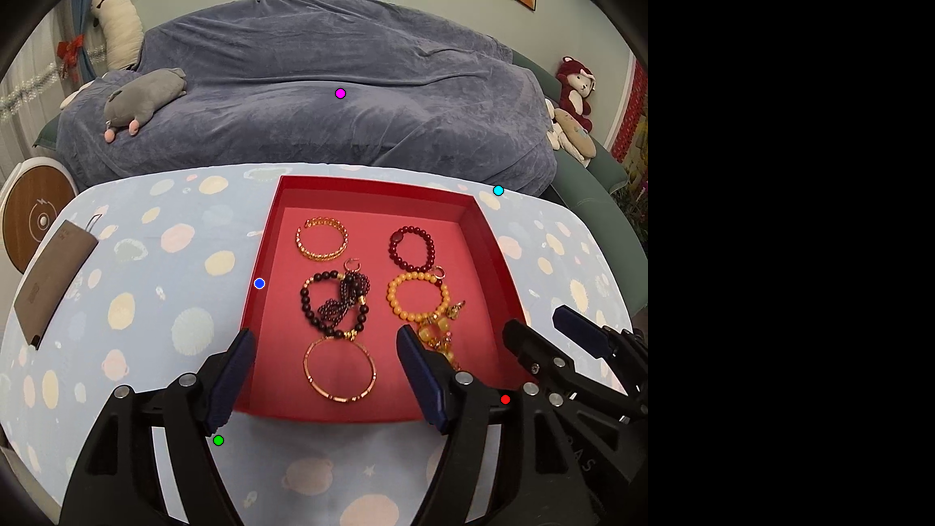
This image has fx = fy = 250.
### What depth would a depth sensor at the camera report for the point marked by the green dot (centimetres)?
15.1cm

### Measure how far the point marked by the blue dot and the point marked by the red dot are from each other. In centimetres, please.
19.1cm

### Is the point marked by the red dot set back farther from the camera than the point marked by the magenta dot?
No

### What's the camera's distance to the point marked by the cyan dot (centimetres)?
38.2cm

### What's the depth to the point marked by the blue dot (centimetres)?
20.8cm

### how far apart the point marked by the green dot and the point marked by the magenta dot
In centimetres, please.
96.7cm

